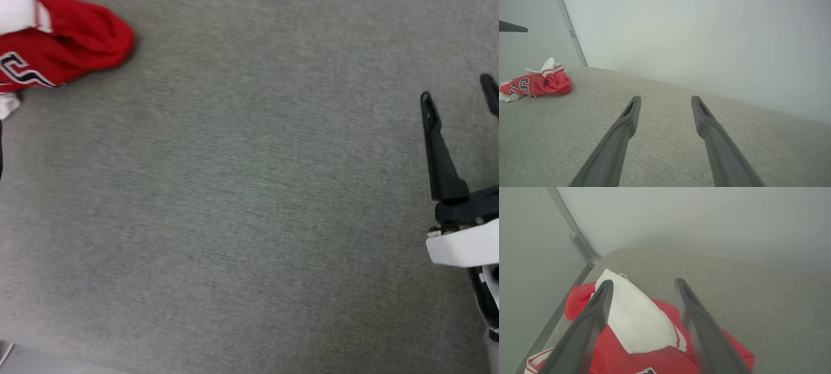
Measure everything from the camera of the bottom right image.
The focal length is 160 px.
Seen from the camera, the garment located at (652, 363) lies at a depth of 0.19 meters.
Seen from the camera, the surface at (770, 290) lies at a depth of 0.30 meters.
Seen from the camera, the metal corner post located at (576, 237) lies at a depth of 0.58 meters.
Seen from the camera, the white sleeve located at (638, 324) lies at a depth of 0.20 meters.
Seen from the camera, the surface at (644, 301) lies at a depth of 0.22 meters.
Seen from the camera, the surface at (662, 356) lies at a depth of 0.19 meters.
